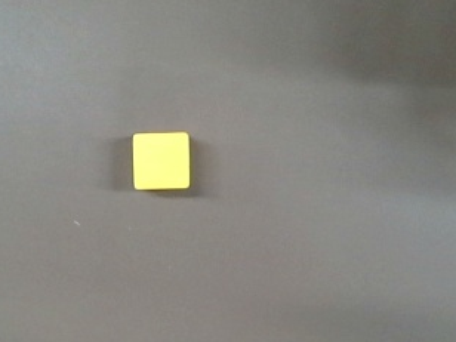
the small bright yellow cube breadth: 5 centimeters
camera range to the small bright yellow cube: 51 centimeters
